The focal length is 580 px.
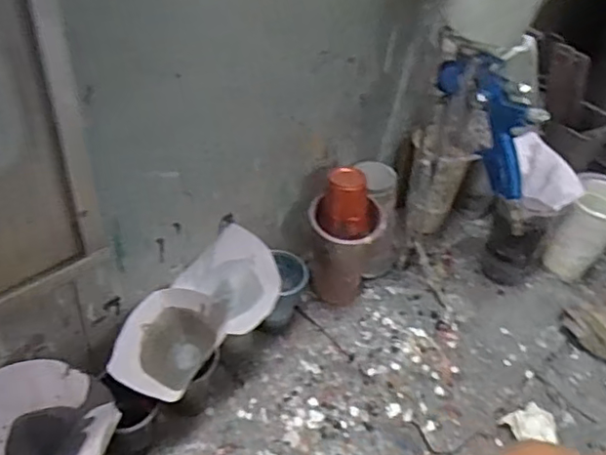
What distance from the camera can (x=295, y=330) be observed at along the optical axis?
2.566 ft

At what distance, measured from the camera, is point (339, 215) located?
0.713 metres

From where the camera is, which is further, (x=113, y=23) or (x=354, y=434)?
(x=354, y=434)

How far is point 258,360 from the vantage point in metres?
0.747

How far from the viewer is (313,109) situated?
65.8cm

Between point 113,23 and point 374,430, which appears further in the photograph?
point 374,430

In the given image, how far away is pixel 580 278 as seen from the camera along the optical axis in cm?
90.9

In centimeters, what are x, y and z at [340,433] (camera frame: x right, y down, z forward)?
(4.3, 24.0, 69.7)

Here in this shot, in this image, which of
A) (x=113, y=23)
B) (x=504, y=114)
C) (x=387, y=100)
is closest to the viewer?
(x=113, y=23)

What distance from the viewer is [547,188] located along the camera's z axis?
80.0 centimetres

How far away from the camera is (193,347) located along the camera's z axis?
0.667m

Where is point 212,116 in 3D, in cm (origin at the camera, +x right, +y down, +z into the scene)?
(-8.7, -10.7, 54.7)

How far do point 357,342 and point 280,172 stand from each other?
0.253m

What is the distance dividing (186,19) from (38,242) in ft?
0.714

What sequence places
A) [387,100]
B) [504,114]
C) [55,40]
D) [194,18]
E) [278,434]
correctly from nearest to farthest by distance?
[55,40] < [194,18] < [504,114] < [278,434] < [387,100]

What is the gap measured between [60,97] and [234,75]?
248 mm

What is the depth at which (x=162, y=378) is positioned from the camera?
62.3 centimetres

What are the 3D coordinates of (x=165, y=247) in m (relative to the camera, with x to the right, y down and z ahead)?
(-0.146, 0.021, 0.610)

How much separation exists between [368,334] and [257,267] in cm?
18.5

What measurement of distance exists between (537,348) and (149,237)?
1.760ft

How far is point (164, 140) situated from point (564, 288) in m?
0.643

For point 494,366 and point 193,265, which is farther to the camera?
point 494,366

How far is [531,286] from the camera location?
869 mm
